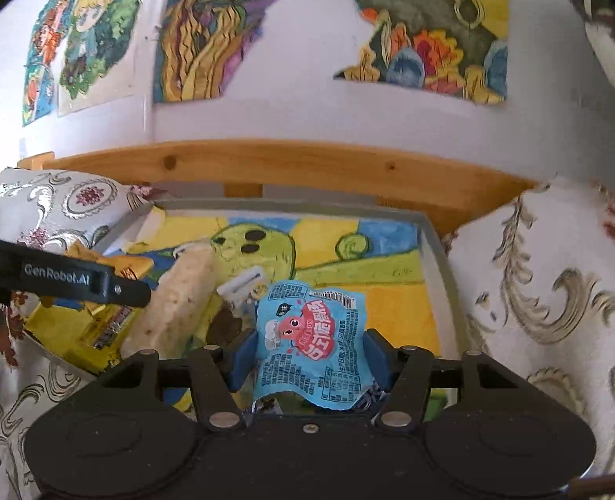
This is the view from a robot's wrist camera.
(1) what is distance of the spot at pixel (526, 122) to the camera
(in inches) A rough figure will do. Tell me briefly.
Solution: The camera is separated from the spot at pixel (526, 122) by 12 inches.
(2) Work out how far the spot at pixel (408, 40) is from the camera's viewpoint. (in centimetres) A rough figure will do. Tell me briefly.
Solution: From the lens, the spot at pixel (408, 40) is about 30 centimetres away.
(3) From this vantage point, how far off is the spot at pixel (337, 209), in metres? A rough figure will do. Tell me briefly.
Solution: The camera sees the spot at pixel (337, 209) at a depth of 0.32 metres.
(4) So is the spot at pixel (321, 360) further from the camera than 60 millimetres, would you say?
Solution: Yes
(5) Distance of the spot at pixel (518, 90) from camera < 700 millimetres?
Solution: Yes
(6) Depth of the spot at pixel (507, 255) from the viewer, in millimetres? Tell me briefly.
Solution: Seen from the camera, the spot at pixel (507, 255) lies at a depth of 198 millimetres.
